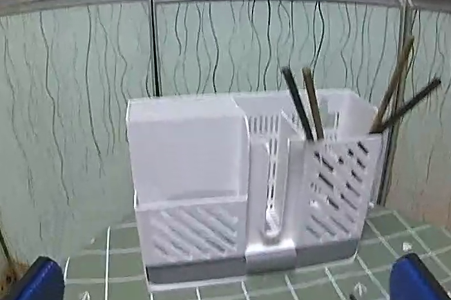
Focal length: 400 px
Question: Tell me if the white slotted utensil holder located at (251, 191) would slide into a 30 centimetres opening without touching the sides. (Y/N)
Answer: Y.

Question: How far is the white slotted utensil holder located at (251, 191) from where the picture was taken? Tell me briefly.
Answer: The white slotted utensil holder located at (251, 191) is at a depth of 0.368 metres.

